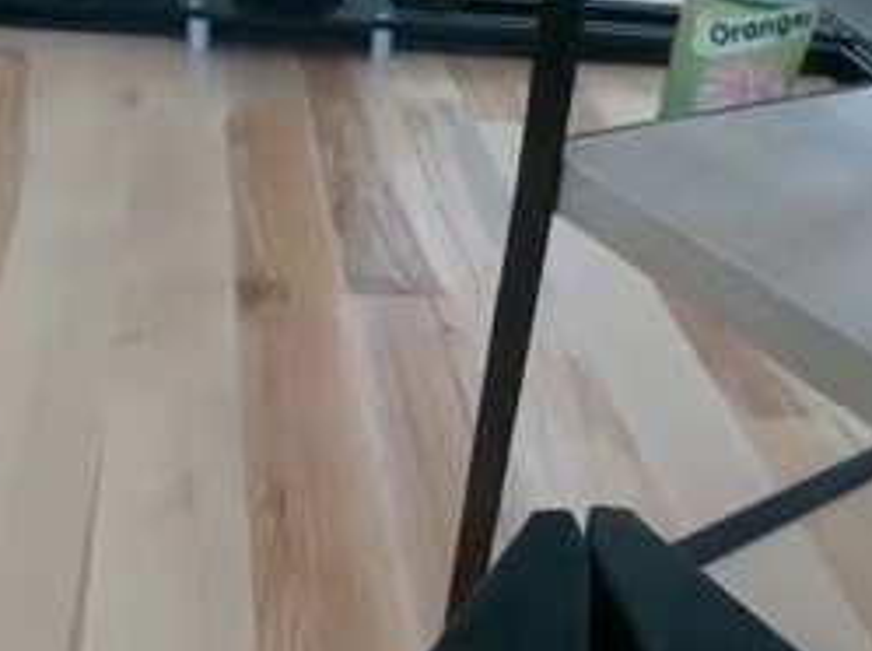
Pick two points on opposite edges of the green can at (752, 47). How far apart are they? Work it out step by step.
Real size ~ 6.5 cm
Opposite edges: (674, 47), (807, 47)
Size in the image = 807 - 674 = 133 px
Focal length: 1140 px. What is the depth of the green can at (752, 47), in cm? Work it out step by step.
Distance = focal length * real size / size in the image = 1140 * 6.5 / 133 = 55.7 cm
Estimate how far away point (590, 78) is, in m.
0.690
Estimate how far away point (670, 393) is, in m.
0.418
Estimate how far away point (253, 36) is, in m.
0.666
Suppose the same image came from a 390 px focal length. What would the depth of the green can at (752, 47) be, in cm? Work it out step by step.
Distance = focal length * real size / size in the image = 390 * 6.5 / 133 = 19.1 cm
